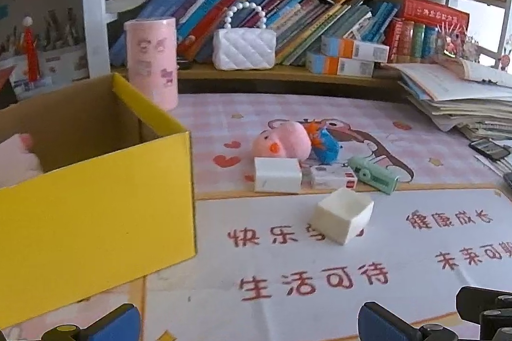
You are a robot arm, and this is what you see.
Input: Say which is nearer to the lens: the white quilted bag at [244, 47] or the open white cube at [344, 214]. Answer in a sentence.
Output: Between the open white cube at [344, 214] and the white quilted bag at [244, 47], the nearer to the camera turns out to be the open white cube.
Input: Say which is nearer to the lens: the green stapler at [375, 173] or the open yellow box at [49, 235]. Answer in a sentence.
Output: Between the open yellow box at [49, 235] and the green stapler at [375, 173], the nearer to the camera turns out to be the open yellow box.
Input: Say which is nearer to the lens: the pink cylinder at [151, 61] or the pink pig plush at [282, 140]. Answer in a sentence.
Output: Between the pink pig plush at [282, 140] and the pink cylinder at [151, 61], the nearer to the camera turns out to be the pink pig plush.
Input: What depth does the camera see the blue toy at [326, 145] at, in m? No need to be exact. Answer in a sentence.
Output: The estimated depth of the blue toy at [326, 145] from the camera is 0.44 meters.
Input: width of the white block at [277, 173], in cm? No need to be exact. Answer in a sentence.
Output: The white block at [277, 173] has a width of 5 centimeters.
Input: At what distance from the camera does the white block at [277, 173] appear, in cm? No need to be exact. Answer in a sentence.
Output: The depth of the white block at [277, 173] is 38 centimeters.
